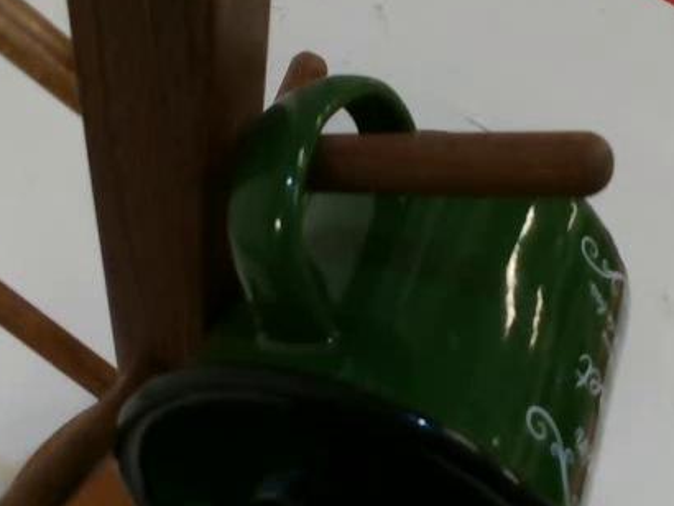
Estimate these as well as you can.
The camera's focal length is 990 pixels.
Along the camera's viewing axis, the peg at (479, 161) is 0.131 meters out.
The vector from the green mug at (446, 311) to the peg at (479, 161) has a length of 0.039 meters.
Between point (226, 257) and point (502, 473), the one that comes first in depth is point (502, 473).
Seen from the camera, the green mug at (446, 311) lies at a depth of 0.163 meters.
